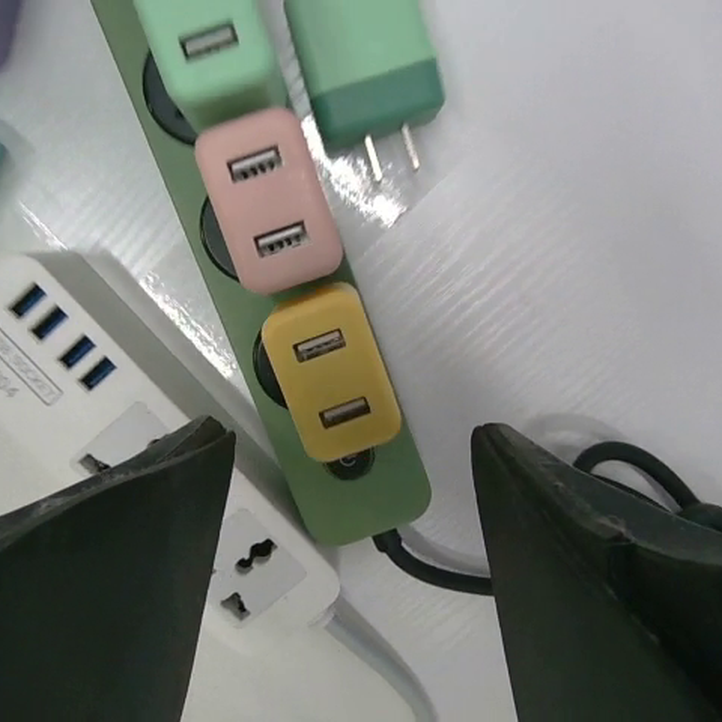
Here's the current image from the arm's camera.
Input: Which horizontal direction, as seen in the wrist camera image, should the white power strip be moved so it's aligned with the gripper?
Output: right
Input: which way do i move the gripper sideways to get away from the green adapter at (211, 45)?
Output: right
Input: Picture-wise, does getting the white power strip to the green plug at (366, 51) require moving it down or up?
Output: up
Input: Which way across the photo must the green adapter be dragged so that it reaches the green plug? Answer right or left.
Output: right
